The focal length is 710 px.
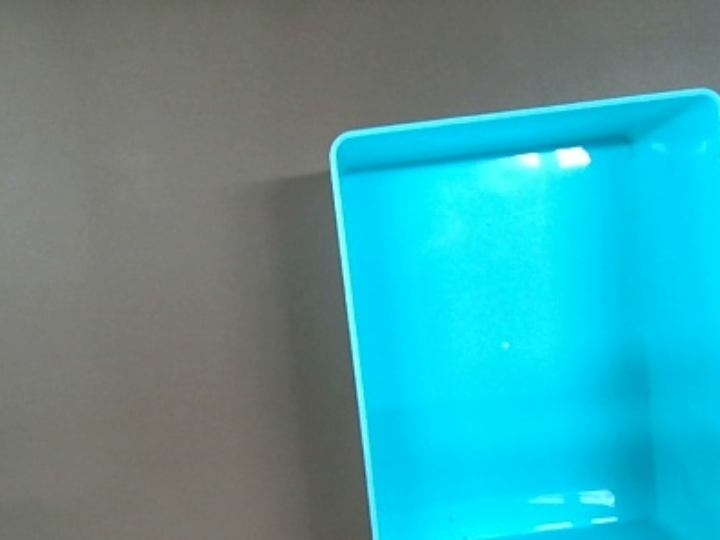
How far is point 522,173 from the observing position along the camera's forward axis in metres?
0.540

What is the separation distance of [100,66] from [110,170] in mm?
76

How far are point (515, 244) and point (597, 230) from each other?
62mm

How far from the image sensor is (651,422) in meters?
0.539

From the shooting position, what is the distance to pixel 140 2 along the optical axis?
520 millimetres

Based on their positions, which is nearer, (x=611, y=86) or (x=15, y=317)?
(x=15, y=317)

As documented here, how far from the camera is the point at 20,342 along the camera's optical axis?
1.696ft

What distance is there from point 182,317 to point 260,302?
6.1 centimetres

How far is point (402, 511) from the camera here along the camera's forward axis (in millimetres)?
535

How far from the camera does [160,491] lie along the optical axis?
0.528 meters

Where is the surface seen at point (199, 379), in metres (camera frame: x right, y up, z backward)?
(-0.124, -0.084, -0.529)

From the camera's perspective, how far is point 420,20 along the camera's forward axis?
538 mm

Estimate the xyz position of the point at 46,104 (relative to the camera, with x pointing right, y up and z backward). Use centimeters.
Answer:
(-23.5, 12.4, -51.5)

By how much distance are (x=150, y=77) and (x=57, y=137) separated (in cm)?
8.3

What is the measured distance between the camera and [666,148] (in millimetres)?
491

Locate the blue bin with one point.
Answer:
(360, 428)
